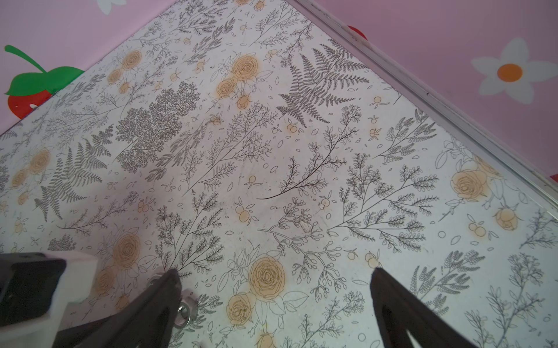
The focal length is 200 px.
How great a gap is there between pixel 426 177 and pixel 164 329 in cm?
24.6

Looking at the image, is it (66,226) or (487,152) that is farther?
(66,226)

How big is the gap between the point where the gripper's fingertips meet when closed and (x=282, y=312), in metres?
0.131

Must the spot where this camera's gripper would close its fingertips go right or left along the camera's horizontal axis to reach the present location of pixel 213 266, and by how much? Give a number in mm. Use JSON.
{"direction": "left", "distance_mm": 71}

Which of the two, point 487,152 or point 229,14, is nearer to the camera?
point 487,152

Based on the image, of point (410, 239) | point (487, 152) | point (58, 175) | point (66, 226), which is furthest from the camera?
point (58, 175)

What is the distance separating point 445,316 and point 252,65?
347mm

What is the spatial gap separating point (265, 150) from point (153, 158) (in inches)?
6.52

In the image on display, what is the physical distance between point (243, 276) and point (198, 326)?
6.7 cm

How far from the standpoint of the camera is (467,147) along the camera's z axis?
205 mm

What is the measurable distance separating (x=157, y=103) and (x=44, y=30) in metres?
0.244

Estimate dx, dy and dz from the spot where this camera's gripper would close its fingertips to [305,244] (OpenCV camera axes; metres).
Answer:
(0.031, 0.023, 0.115)

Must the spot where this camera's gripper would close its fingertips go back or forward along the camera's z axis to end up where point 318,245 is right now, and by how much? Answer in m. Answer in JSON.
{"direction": "forward", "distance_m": 0.112}

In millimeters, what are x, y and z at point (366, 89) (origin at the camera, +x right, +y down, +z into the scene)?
(115, -96, 247)

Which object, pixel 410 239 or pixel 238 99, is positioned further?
pixel 238 99

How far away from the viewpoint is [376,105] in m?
0.239

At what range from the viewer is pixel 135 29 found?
15.19 inches

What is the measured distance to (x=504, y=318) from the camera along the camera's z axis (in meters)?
0.163

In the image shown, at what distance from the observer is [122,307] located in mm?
229

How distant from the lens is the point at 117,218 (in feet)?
0.868

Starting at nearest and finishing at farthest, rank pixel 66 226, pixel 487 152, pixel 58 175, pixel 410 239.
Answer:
pixel 410 239
pixel 487 152
pixel 66 226
pixel 58 175

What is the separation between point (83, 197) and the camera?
28.6 cm

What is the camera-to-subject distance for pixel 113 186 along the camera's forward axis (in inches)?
11.06

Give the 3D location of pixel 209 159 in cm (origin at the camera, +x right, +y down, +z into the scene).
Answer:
(-8.9, -1.5, 26.3)

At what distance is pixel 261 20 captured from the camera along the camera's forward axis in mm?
317

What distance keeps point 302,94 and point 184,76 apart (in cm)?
19.6

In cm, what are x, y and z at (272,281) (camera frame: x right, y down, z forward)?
(-0.3, 10.9, 20.6)
